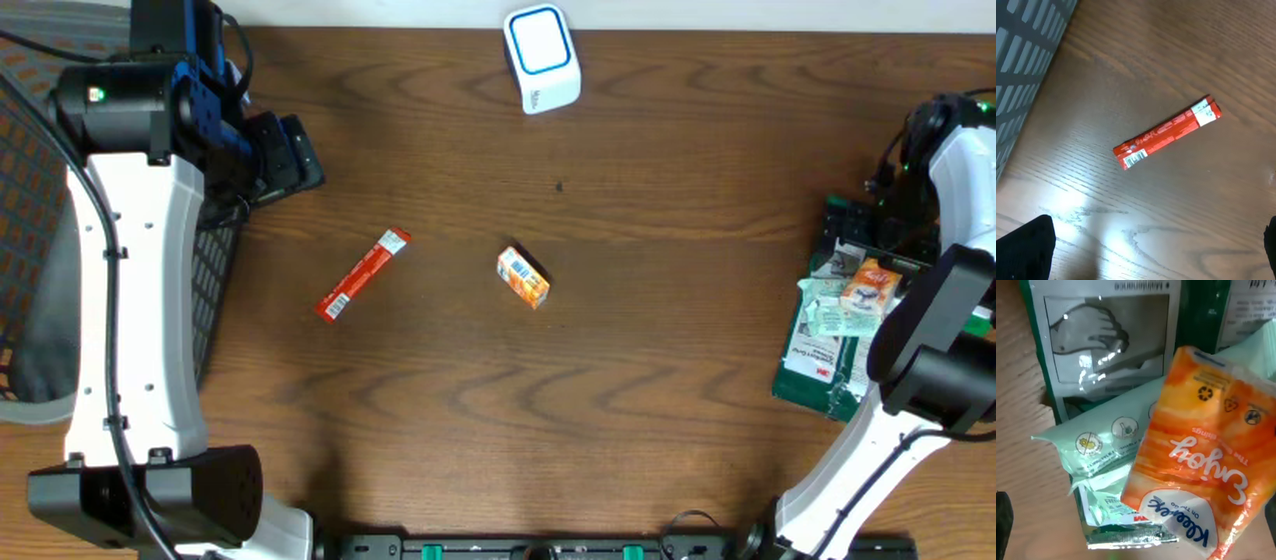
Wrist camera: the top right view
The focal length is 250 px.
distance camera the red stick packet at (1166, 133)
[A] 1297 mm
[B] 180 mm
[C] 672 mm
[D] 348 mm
[D] 348 mm
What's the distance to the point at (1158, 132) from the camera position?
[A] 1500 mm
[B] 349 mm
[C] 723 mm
[B] 349 mm
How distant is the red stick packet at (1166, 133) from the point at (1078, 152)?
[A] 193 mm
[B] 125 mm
[B] 125 mm
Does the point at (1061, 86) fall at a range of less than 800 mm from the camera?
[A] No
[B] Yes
[B] Yes
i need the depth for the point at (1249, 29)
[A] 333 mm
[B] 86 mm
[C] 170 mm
[A] 333 mm
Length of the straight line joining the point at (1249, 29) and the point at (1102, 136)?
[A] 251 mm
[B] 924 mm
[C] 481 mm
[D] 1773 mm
[A] 251 mm
